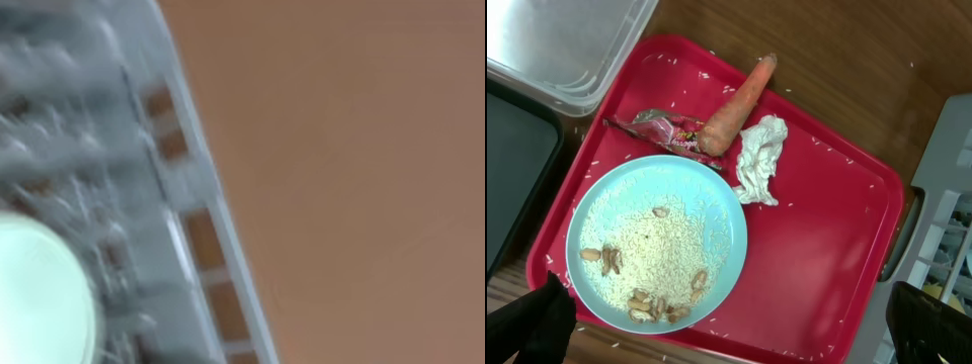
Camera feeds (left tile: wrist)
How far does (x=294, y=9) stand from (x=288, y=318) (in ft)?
1.006

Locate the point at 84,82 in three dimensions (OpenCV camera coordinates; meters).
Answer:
(-0.118, -0.075, 0.420)

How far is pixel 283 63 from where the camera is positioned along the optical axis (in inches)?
22.58

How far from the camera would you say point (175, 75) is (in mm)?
417

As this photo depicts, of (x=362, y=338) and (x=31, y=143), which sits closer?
(x=31, y=143)

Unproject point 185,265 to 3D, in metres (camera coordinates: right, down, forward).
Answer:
(-0.042, 0.061, 0.420)

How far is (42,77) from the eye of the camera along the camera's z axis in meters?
0.393

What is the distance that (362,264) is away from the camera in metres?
0.570

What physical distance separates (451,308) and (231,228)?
23.8 cm

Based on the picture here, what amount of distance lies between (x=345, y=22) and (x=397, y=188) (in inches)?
6.16

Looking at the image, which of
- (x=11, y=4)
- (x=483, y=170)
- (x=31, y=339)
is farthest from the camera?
(x=483, y=170)

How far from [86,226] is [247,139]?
233 mm

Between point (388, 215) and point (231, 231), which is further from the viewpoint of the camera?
point (388, 215)

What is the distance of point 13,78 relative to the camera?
37.3cm

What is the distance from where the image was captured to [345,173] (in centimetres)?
56.4

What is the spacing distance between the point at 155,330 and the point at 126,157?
0.132 meters

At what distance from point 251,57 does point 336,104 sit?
97mm

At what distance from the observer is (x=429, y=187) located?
536 millimetres

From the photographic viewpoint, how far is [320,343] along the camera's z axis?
1.972ft

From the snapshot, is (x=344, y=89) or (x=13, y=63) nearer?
(x=13, y=63)

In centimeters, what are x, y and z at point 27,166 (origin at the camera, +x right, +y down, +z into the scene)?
(-14.7, -1.1, 37.7)

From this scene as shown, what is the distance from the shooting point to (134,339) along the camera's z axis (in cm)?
41.6

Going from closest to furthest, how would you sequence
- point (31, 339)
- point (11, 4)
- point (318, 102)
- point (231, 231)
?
point (31, 339)
point (11, 4)
point (231, 231)
point (318, 102)
